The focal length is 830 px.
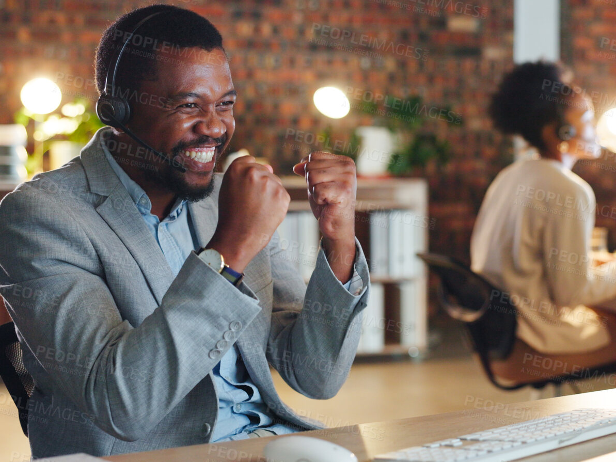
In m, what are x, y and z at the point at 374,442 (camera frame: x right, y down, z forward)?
(0.08, 0.25, 0.96)

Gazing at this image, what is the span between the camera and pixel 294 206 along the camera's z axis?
4.35 m

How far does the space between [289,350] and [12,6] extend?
12.5 feet

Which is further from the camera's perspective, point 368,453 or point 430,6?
point 430,6

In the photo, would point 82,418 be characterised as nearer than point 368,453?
No

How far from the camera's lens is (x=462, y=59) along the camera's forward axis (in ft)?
16.6

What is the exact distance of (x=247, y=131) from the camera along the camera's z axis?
4847mm

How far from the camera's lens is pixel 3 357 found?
1391mm

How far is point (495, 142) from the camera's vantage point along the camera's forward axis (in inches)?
202

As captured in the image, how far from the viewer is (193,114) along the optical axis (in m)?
1.36

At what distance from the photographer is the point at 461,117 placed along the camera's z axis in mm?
5074

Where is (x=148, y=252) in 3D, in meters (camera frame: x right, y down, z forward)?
(-0.24, 0.03, 1.30)

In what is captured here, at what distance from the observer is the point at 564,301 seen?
240 centimetres

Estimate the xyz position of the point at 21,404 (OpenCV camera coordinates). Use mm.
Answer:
(-457, 278, 1372)

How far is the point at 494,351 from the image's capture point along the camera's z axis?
246 cm

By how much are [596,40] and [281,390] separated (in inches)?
117

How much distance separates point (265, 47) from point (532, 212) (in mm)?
2766

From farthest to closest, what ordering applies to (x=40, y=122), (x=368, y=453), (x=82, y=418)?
(x=40, y=122) > (x=82, y=418) > (x=368, y=453)

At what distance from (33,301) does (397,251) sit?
3239 mm

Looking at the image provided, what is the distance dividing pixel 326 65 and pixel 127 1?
46.1 inches

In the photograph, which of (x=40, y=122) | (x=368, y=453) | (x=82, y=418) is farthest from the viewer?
(x=40, y=122)

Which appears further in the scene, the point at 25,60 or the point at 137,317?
the point at 25,60

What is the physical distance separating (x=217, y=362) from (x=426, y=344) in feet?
11.6
